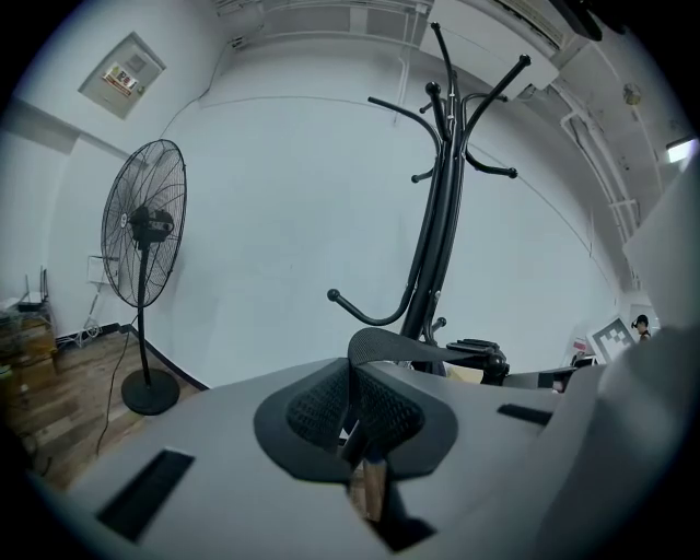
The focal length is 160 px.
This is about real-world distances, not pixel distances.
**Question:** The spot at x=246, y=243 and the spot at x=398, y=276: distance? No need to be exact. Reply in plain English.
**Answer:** Measured point to point, the spot at x=246, y=243 and the spot at x=398, y=276 are 0.81 meters apart.

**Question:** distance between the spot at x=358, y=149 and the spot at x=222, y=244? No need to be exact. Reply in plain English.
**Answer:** The spot at x=222, y=244 lies at a distance from the spot at x=358, y=149 of about 0.93 meters.

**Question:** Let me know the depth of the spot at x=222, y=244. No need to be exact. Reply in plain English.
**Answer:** The estimated depth of the spot at x=222, y=244 from the camera is 0.78 meters.

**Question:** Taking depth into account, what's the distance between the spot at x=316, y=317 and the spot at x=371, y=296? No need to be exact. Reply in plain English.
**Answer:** Measured point to point, the spot at x=316, y=317 and the spot at x=371, y=296 are 0.29 meters apart.

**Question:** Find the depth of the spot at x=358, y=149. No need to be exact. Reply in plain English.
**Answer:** The spot at x=358, y=149 appears at a camera distance of 0.80 meters.

